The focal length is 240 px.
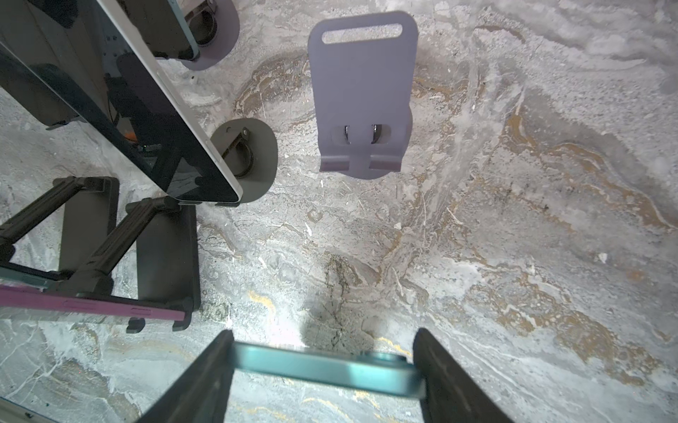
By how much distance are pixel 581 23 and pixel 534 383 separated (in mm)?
262

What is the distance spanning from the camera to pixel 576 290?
174mm

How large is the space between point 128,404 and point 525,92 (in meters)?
0.472

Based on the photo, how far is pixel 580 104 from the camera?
0.183 m

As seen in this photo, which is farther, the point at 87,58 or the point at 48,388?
the point at 48,388

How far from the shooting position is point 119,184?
0.921 feet

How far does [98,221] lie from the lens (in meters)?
0.273

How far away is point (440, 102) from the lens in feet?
0.676

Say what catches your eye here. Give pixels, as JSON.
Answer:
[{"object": "teal phone", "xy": [329, 370]}]

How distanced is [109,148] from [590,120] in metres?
0.477

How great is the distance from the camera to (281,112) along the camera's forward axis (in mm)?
239

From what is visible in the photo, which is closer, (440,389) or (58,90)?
(440,389)

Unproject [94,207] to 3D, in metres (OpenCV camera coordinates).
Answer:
(-0.270, -0.001, 0.276)

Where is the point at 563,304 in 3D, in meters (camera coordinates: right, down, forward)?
(0.177, 0.066, 0.175)

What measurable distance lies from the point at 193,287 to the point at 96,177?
18.2 cm

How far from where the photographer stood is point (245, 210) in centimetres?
23.9

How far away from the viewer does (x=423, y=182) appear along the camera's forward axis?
204 millimetres

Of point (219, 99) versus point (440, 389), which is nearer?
point (440, 389)
